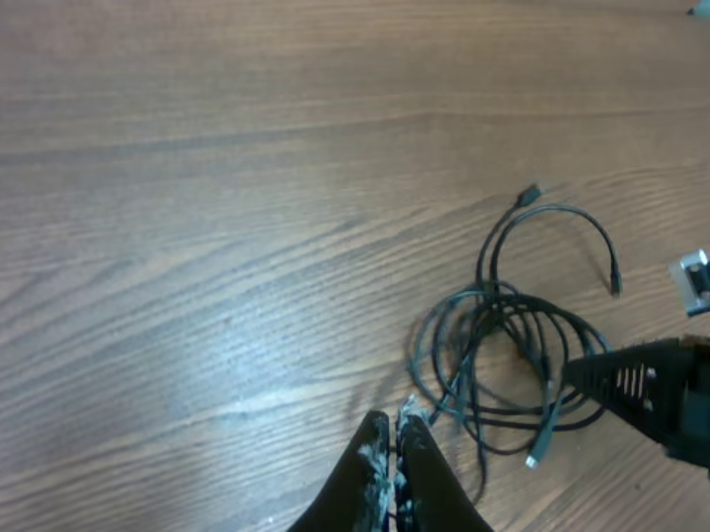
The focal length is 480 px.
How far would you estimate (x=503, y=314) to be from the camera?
0.448m

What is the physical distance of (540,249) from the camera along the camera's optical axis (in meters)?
0.492

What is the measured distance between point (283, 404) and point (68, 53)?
12.46 inches

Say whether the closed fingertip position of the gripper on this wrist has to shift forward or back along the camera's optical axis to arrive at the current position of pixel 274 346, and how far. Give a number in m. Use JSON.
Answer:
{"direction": "forward", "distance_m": 0.279}

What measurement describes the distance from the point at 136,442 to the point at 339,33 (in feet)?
1.329

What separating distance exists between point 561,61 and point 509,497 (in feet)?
1.710

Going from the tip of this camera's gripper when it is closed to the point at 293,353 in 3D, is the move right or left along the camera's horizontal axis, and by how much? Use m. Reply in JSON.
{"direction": "left", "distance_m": 0.054}

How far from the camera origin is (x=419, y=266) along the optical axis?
43.7 cm

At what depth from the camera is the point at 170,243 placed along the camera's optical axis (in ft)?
1.222

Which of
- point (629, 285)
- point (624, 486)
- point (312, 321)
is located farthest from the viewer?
point (629, 285)

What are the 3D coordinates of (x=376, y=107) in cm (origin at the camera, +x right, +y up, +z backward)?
(2.2, 15.7, -47.4)

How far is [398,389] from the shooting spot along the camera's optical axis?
39.6cm

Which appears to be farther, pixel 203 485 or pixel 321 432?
pixel 321 432

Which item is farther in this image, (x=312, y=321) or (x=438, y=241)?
(x=438, y=241)

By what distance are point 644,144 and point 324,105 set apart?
1.449 feet

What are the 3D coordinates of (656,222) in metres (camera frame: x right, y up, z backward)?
(0.378, 0.055, -0.569)

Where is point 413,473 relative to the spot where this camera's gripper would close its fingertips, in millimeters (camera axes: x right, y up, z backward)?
(0, 5, 28)

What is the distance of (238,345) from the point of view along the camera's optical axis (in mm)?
366

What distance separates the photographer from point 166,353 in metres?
0.349

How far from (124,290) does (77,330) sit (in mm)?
38

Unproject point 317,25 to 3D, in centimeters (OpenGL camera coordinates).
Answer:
(-3.6, 23.8, -48.0)

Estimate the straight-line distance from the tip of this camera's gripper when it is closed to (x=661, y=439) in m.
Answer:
0.276

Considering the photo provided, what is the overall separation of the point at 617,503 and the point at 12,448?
485 mm

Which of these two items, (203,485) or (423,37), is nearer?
(203,485)

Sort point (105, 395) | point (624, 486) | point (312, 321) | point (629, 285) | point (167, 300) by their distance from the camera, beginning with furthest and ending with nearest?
point (629, 285)
point (624, 486)
point (312, 321)
point (167, 300)
point (105, 395)

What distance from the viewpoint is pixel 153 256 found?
0.366 metres

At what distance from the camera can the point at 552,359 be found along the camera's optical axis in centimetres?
45.5
